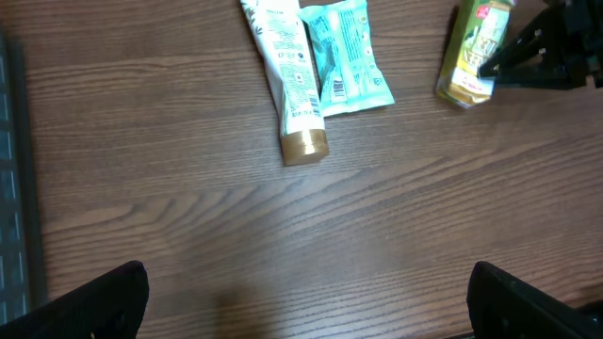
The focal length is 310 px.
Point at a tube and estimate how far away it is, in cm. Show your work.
Position in the image: (270, 14)
Endpoints: (270, 83), (312, 71)
Size in the image = sqrt((312 - 270)^2 + (83 - 71)^2) = 44 px
True size ≈ 4.7 cm
Depth = focal length * true size / size in the image = 310 * 4.7 / 44 = 33.1 cm
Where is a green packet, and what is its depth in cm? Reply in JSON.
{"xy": [356, 90], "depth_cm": 34.1}
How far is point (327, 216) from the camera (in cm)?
34.9
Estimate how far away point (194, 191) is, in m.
0.335
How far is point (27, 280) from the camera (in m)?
0.280
